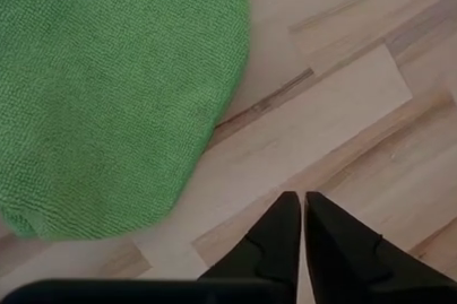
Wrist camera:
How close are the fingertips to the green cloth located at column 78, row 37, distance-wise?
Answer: 17.2 centimeters.
